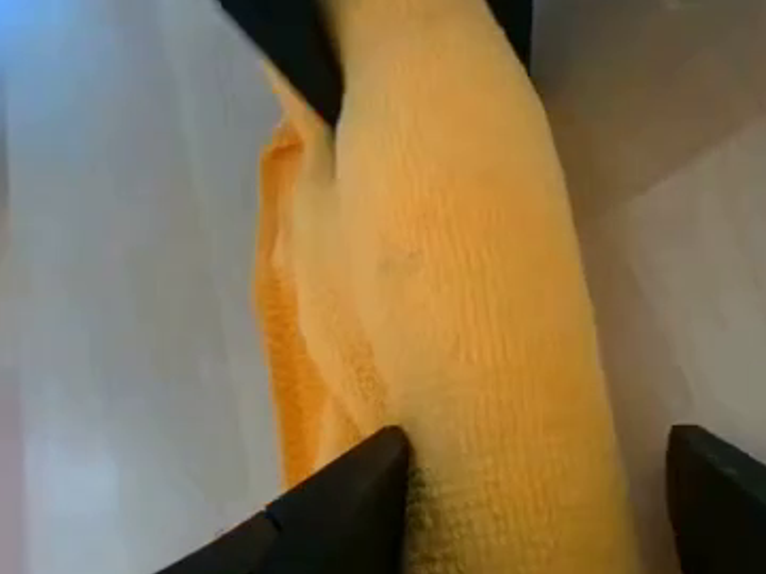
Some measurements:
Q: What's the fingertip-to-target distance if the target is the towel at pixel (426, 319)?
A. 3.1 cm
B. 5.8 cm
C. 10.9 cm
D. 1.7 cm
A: A
